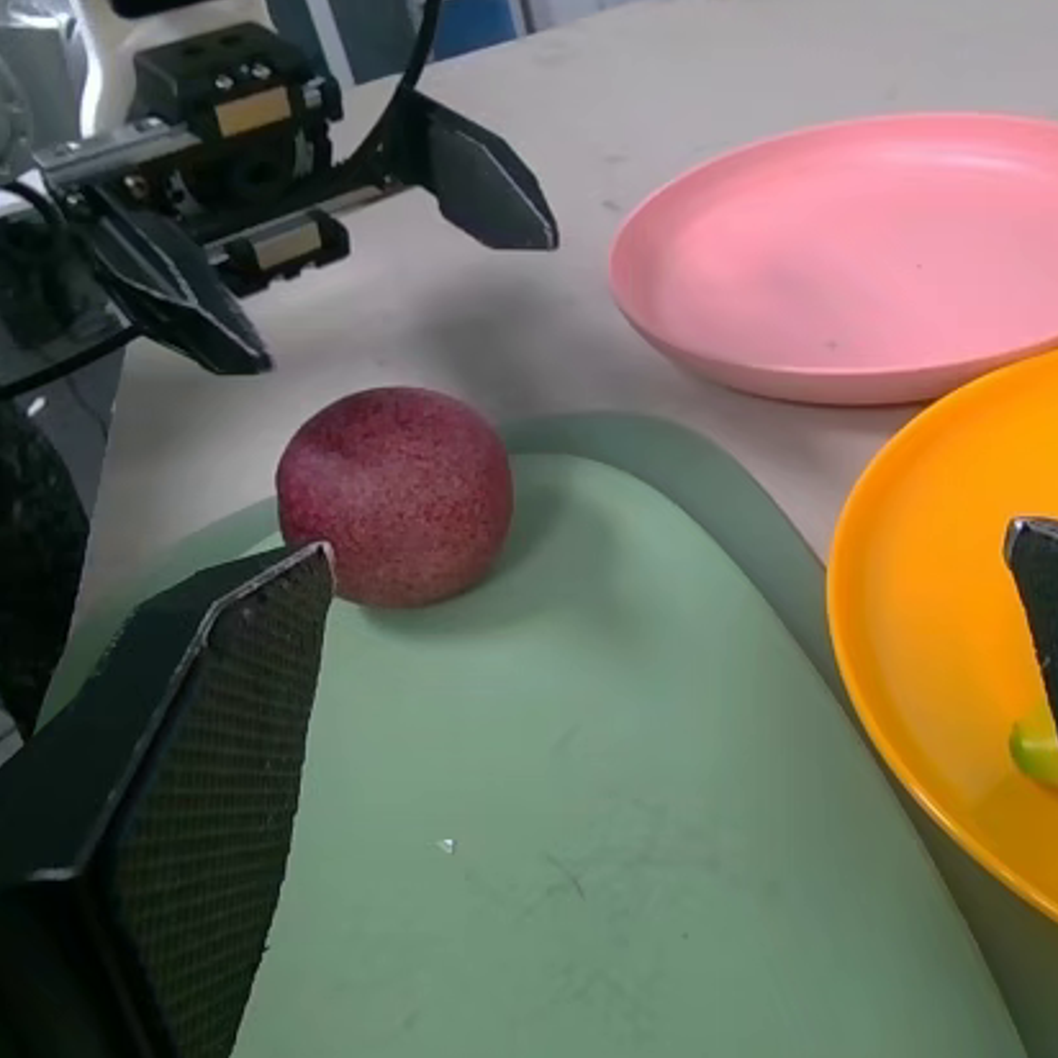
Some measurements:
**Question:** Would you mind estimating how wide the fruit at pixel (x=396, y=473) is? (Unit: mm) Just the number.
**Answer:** 59

